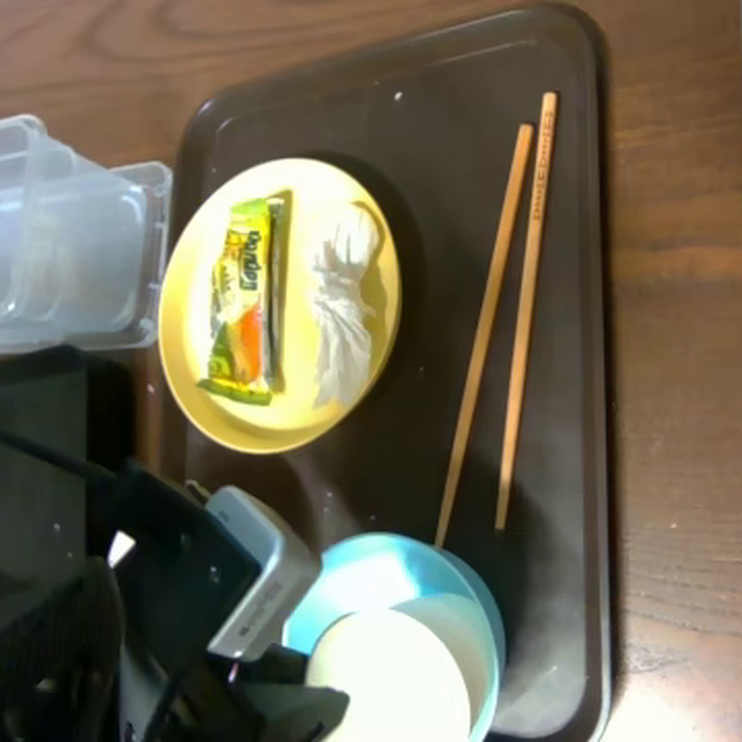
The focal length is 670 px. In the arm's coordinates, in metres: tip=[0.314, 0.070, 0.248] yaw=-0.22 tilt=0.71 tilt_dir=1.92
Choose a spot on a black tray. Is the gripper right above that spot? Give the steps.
Black tray: pixel (405, 112)
Where the gripper would land: (663, 515)
Offset right in the image: about -0.139 m
Offset up in the image: about 0.237 m
Image right, in the arm's axes = (cos(yaw), sin(yaw)) = (cos(-0.22), sin(-0.22)) = (0.976, -0.218)
Image up, in the arm's axes = (-sin(yaw), cos(yaw)) = (0.218, 0.976)
Move = offset right * image right + offset up * image up = -0.139 * (0.976, -0.218) + 0.237 * (0.218, 0.976) = (-0.084, 0.262) m
New position = tip + move = (0.314, 0.070) + (-0.084, 0.262) = (0.230, 0.332) m
Length of the move = sqrt((-0.084)^2 + 0.262^2) = 0.275 m
Lined up (within 0.02 m)? 0.275 >= 0.02, so no
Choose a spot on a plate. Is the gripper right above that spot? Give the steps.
Plate: pixel (258, 429)
Where the gripper would land: (663, 515)
Offset right in the image: about -0.241 m
Offset up in the image: about 0.047 m
Image right, in the arm's axes = (cos(yaw), sin(yaw)) = (cos(-0.22), sin(-0.22)) = (0.976, -0.218)
Image up, in the arm's axes = (-sin(yaw), cos(yaw)) = (0.218, 0.976)
Move = offset right * image right + offset up * image up = -0.241 * (0.976, -0.218) + 0.047 * (0.218, 0.976) = (-0.225, 0.098) m
New position = tip + move = (0.314, 0.070) + (-0.225, 0.098) = (0.089, 0.168) m
Length of the move = sqrt((-0.225)^2 + 0.098^2) = 0.245 m
Lined up (within 0.02 m)? 0.245 >= 0.02, so no
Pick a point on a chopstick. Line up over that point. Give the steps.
Chopstick: pixel (528, 130)
Where the gripper would land: (663, 515)
Offset right in the image: about -0.060 m
Offset up in the image: about 0.206 m
Image right, in the arm's axes = (cos(yaw), sin(yaw)) = (cos(-0.22), sin(-0.22)) = (0.976, -0.218)
Image up, in the arm's axes = (-sin(yaw), cos(yaw)) = (0.218, 0.976)
Move = offset right * image right + offset up * image up = -0.060 * (0.976, -0.218) + 0.206 * (0.218, 0.976) = (-0.014, 0.214) m
New position = tip + move = (0.314, 0.070) + (-0.014, 0.214) = (0.300, 0.284) m
Length of the move = sqrt((-0.014)^2 + 0.214^2) = 0.214 m
Lined up already (within 0.02 m)? 0.214 >= 0.02, so no
